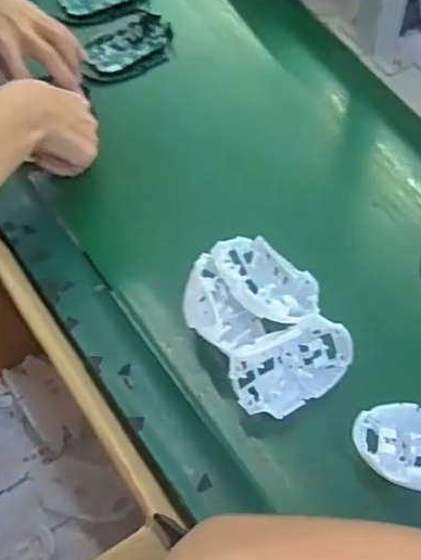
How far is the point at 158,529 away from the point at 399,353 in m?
0.319

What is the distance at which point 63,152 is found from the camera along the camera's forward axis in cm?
64.2

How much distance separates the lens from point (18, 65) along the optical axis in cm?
73.5

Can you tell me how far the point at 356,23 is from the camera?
80.7 centimetres

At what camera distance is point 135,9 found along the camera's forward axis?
0.852 metres

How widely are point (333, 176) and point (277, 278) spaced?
7.84 inches

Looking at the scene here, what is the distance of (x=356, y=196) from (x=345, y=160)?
0.048 meters

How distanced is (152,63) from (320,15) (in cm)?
21.8

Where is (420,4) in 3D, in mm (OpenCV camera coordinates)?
(257, -317, 801)

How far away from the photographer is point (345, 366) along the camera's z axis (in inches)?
21.08

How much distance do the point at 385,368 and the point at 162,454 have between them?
253mm

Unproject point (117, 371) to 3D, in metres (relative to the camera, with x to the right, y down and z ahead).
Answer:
(-0.081, 0.085, 0.565)

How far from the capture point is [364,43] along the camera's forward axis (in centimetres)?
78.7

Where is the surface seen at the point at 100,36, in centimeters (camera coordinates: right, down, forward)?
(-11.6, -26.3, 81.6)

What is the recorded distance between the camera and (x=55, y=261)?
0.642 meters

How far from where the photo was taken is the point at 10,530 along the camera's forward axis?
26.19 inches

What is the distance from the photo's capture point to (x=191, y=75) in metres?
0.794
